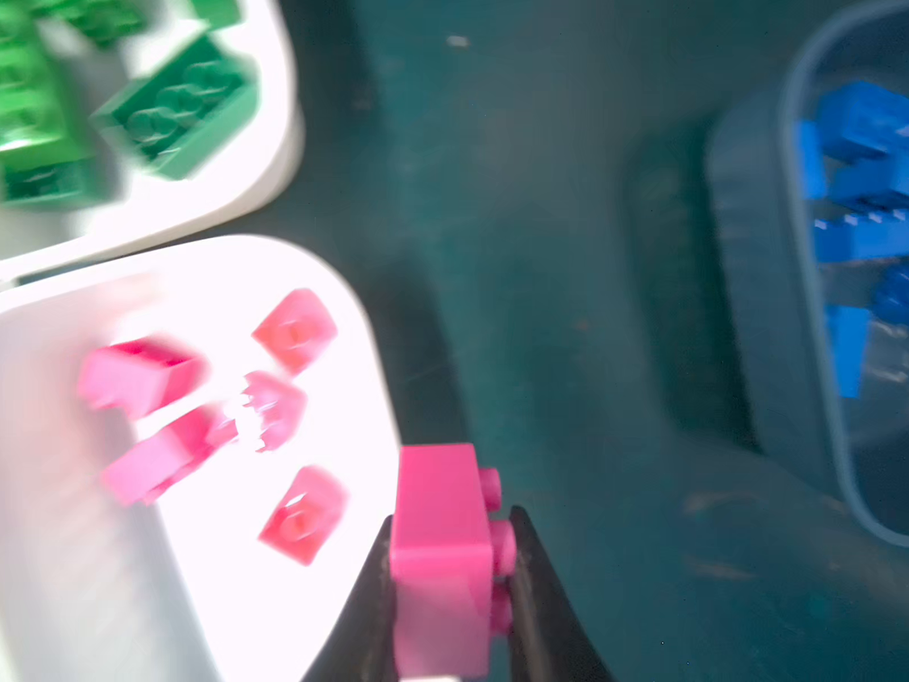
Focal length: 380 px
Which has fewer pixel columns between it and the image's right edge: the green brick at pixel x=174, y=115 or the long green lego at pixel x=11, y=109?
the green brick
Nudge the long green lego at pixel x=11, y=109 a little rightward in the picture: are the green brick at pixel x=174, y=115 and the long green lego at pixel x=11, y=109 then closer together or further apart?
closer together
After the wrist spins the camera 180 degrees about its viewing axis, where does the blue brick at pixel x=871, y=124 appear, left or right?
left
